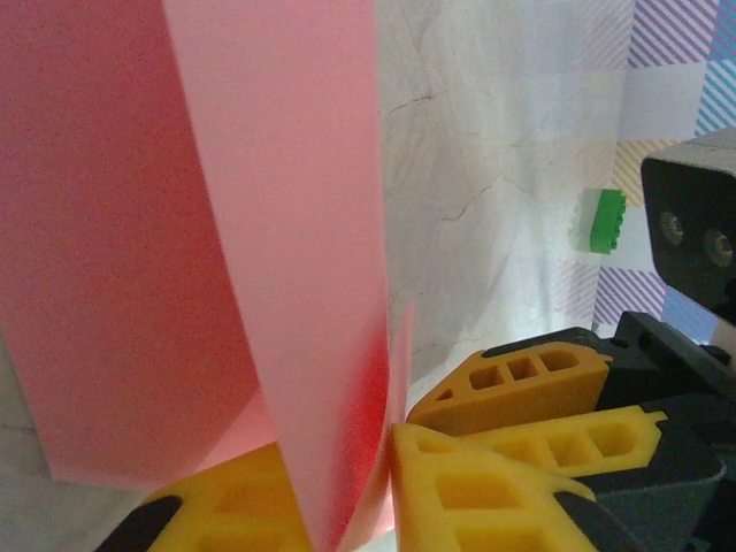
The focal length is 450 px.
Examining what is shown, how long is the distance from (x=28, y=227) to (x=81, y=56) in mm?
27

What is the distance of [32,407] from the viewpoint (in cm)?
6.8

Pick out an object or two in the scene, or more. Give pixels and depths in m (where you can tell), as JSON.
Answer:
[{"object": "small green block", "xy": [606, 219], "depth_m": 0.476}, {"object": "paper", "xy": [276, 230]}]

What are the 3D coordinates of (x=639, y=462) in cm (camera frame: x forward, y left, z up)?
(10.0, -6.2, -4.2)

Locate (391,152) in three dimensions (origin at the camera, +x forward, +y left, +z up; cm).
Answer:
(13.7, -0.9, 3.8)

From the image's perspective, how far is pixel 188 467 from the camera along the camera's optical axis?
92 mm

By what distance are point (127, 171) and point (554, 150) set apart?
0.940 feet

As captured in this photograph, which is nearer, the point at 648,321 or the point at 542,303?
the point at 648,321

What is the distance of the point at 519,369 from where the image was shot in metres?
0.15

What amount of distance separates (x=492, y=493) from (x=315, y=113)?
0.280ft

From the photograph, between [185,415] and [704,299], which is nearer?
[185,415]

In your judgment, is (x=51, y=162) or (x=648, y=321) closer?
(x=51, y=162)

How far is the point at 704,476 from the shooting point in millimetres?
94

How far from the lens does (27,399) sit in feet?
0.22

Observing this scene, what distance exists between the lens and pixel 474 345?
22.7cm

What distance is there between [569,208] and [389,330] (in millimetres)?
276

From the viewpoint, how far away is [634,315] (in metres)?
0.15

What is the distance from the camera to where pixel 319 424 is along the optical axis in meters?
0.09
